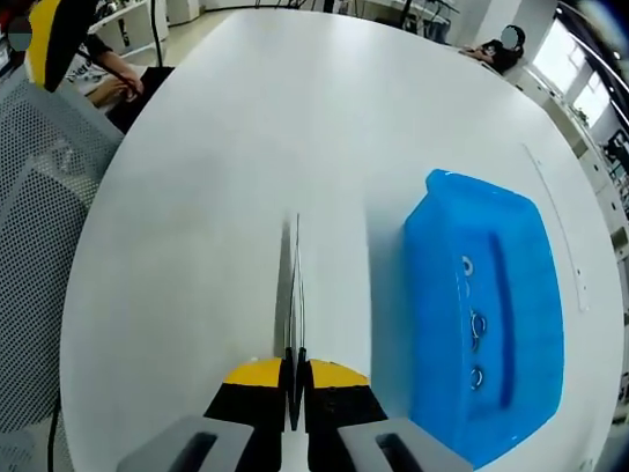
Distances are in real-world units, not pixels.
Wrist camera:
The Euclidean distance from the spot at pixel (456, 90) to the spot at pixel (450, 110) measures 10.4 cm.
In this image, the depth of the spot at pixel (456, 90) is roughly 31.5 cm.
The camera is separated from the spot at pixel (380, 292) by 14.7 cm.
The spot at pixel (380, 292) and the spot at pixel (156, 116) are 26.6 cm apart.
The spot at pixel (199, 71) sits 24.1 cm from the camera.
